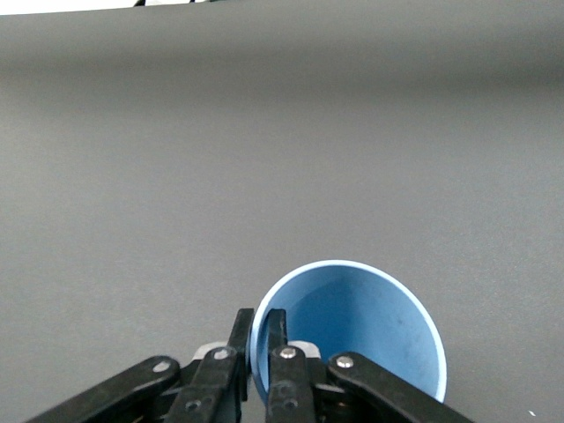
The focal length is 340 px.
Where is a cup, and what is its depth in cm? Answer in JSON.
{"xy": [344, 306], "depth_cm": 18.2}
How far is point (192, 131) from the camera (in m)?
0.355
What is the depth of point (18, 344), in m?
0.260
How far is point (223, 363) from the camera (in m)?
0.112
